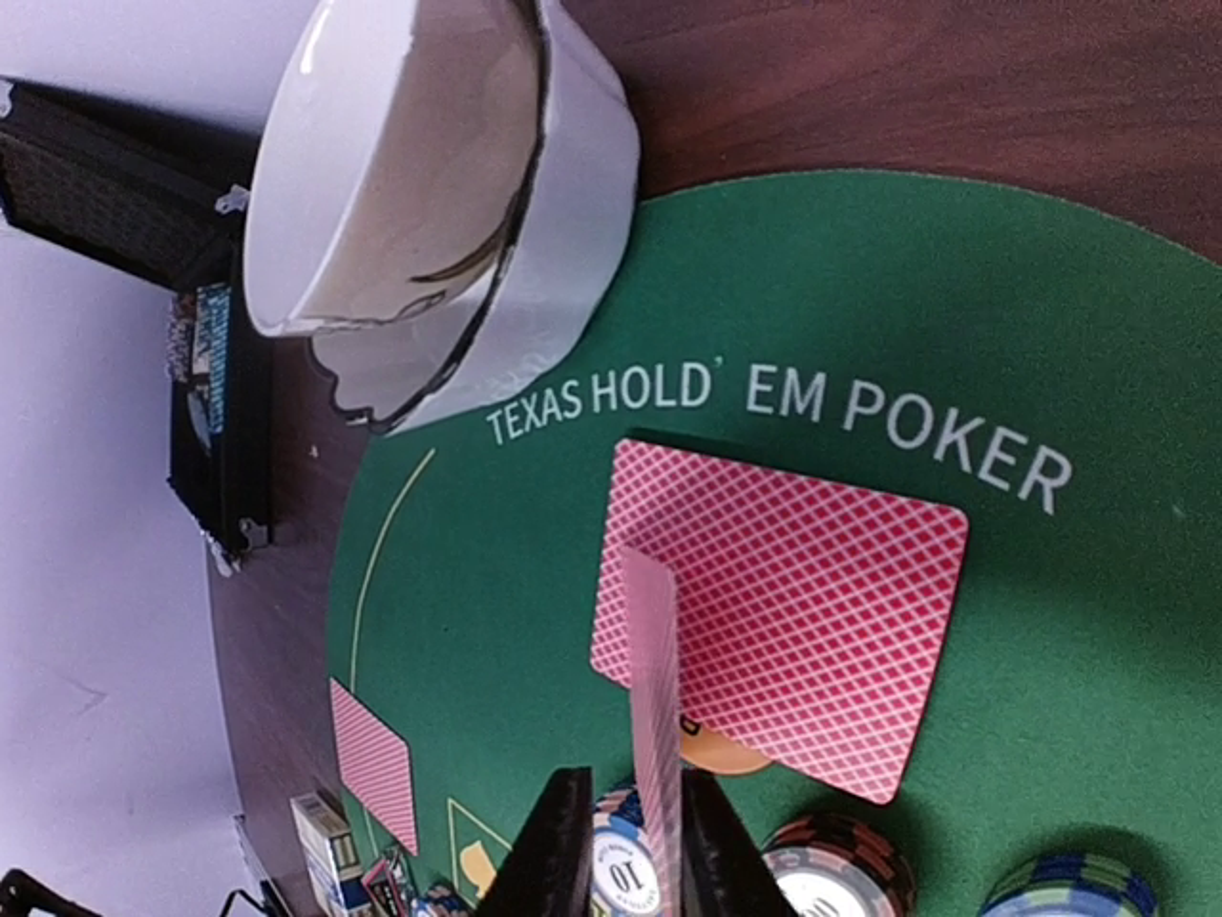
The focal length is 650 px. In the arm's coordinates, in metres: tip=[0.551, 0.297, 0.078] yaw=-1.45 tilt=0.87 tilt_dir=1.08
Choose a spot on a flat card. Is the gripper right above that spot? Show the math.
Flat card: at (781, 612)
Where the gripper would land: (796, 712)
Offset right in the picture: about -0.004 m
Offset up in the picture: about 0.022 m
Picture right, in the arm's axes = (cos(yaw), sin(yaw)) = (cos(-1.45), sin(-1.45)) = (0.121, -0.993)
Picture up, in the arm's axes = (-sin(yaw), cos(yaw)) = (0.993, 0.121)
Move = offset right * picture right + offset up * picture up = -0.004 * (0.121, -0.993) + 0.022 * (0.993, 0.121) = (0.021, 0.007) m
Goal = tip + move = (0.551, 0.297) + (0.021, 0.007) = (0.572, 0.304) m
Distance to move = sqrt(0.021^2 + 0.007^2) = 0.022 m
Lined up (within 0.02 m)? 0.022 >= 0.02, so no
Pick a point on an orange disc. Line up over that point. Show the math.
Orange disc: at (722, 749)
Where the gripper would land: (796, 712)
Offset right in the picture: about -0.020 m
Offset up in the picture: about -0.014 m
Picture right, in the arm's axes = (cos(yaw), sin(yaw)) = (cos(-1.45), sin(-1.45)) = (0.121, -0.993)
Picture up, in the arm's axes = (-sin(yaw), cos(yaw)) = (0.993, 0.121)
Move = offset right * picture right + offset up * picture up = -0.020 * (0.121, -0.993) + (-0.014) * (0.993, 0.121) = (-0.016, 0.018) m
Goal = tip + move = (0.551, 0.297) + (-0.016, 0.018) = (0.535, 0.315) m
Distance to move = sqrt((-0.016)^2 + 0.018^2) = 0.024 m
Lined up before moving (within 0.02 m)? 0.024 >= 0.02, so no
